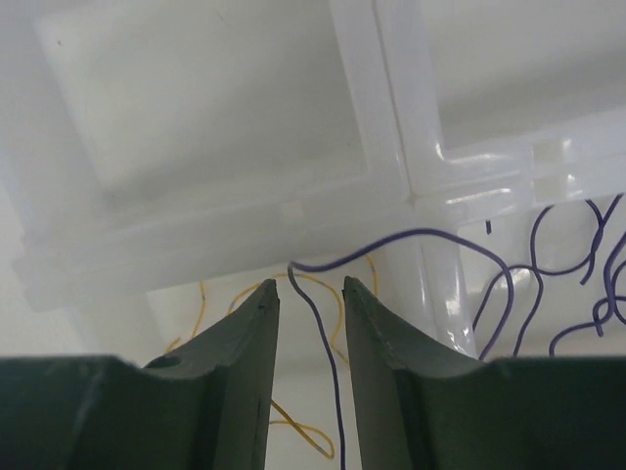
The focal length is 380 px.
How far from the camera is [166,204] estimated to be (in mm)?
201

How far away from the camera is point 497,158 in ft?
0.35

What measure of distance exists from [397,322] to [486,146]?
0.182 feet

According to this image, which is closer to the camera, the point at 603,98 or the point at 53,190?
the point at 603,98

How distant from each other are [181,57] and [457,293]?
0.530 ft

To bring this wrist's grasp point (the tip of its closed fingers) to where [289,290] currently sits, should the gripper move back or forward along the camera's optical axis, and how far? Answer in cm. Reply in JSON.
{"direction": "forward", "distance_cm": 5.7}

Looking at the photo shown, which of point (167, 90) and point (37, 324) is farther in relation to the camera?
point (37, 324)

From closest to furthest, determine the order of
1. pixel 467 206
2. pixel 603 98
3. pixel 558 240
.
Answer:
pixel 467 206
pixel 603 98
pixel 558 240

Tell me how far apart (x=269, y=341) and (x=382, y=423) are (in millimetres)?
53

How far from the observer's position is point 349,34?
10.7 cm

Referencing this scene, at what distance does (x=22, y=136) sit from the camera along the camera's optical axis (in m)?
0.19

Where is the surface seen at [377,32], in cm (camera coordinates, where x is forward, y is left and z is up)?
(10.6, -1.8, 5.8)

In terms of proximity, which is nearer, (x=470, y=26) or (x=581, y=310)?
(x=470, y=26)

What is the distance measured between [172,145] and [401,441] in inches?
6.96

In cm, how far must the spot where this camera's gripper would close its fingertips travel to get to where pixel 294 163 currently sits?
6.7

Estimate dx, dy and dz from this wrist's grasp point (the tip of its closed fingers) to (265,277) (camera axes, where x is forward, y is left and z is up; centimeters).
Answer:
(5.7, 2.5, -0.3)

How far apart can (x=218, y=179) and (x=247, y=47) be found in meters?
0.06

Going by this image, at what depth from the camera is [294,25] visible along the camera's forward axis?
16.8 cm

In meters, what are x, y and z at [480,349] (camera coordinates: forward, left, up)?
(0.198, -0.087, -0.057)

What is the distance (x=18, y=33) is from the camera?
17.6 cm

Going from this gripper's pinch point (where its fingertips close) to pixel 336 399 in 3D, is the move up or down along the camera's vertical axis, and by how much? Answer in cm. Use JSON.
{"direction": "down", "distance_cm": 7.6}

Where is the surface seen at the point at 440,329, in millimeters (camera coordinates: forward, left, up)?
(122, -41, -29)

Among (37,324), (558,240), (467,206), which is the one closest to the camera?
(467,206)

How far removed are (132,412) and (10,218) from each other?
25.0 cm

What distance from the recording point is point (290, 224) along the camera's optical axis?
0.13m

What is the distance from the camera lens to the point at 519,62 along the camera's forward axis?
15.8cm

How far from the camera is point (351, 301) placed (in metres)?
0.12
